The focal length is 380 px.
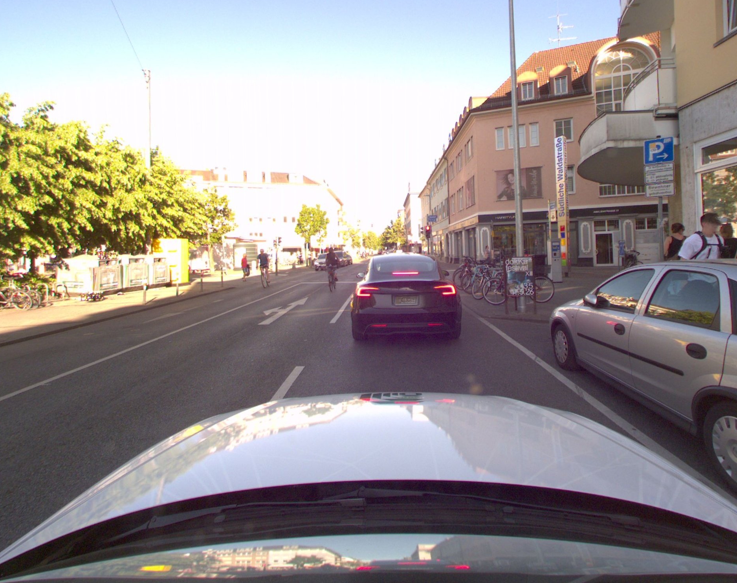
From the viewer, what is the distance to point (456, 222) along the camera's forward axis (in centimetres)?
3464

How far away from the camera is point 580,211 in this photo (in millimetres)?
23839

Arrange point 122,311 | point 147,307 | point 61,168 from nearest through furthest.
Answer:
point 122,311
point 147,307
point 61,168

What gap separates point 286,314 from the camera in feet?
31.4

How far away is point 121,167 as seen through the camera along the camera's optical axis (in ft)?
53.2

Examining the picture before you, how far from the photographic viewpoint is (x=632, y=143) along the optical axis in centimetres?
809

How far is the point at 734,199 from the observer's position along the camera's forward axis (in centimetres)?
768

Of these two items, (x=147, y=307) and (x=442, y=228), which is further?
(x=442, y=228)

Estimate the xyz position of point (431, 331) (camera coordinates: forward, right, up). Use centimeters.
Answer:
(582, 97, -58)

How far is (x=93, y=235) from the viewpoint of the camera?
1697 cm

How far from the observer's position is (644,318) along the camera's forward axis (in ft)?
10.4

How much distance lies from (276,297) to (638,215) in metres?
22.5

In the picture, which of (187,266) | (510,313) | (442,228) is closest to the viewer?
(510,313)

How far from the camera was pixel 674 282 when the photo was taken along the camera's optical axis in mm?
2940

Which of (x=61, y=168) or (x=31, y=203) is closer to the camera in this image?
(x=31, y=203)

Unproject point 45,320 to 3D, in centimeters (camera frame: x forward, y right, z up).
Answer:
(1070, -855, -70)

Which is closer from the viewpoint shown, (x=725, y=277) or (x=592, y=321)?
(x=725, y=277)

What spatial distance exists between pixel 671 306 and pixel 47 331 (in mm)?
11641

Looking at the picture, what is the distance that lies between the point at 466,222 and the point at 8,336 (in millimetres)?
27744

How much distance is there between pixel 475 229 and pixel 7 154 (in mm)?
26389

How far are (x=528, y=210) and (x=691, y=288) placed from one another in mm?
24486

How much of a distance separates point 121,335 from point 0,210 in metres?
8.08

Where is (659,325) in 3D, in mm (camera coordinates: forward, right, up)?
(2920, 2282, -257)
